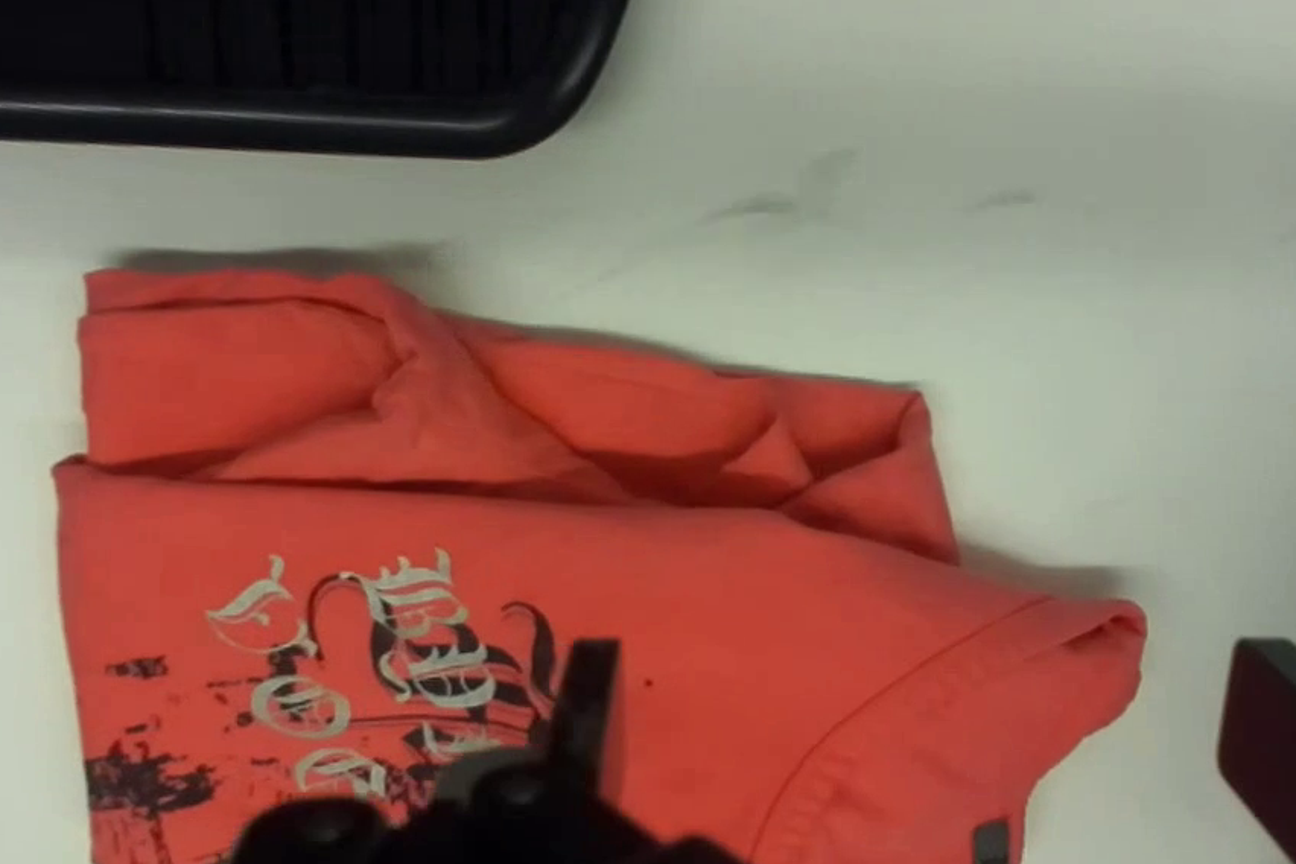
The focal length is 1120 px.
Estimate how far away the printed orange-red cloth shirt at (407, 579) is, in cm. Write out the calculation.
Physical size ≈ 26.7 cm
Edge pixels: (61, 575), (1013, 588)
Size in pixels = √((1013 − 61)² + (588 − 575)²) = 952 px
Distance from the camera = focal length × physical size ÷ size in pixels = 1120 × 26.7 ÷ 952 = 31.4 cm
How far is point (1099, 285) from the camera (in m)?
0.320
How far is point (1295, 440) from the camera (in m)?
0.333
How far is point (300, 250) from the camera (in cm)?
31.4
